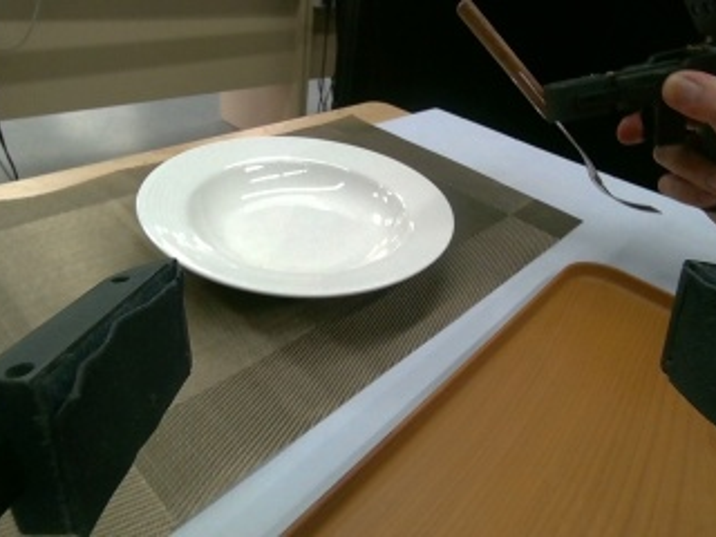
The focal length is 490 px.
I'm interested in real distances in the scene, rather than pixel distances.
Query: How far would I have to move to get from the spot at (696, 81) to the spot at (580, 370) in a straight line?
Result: 180 mm
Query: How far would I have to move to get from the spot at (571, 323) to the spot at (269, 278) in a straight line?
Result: 196 mm
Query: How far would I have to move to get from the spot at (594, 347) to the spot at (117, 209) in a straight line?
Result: 348 mm
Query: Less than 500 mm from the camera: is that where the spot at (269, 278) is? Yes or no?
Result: Yes
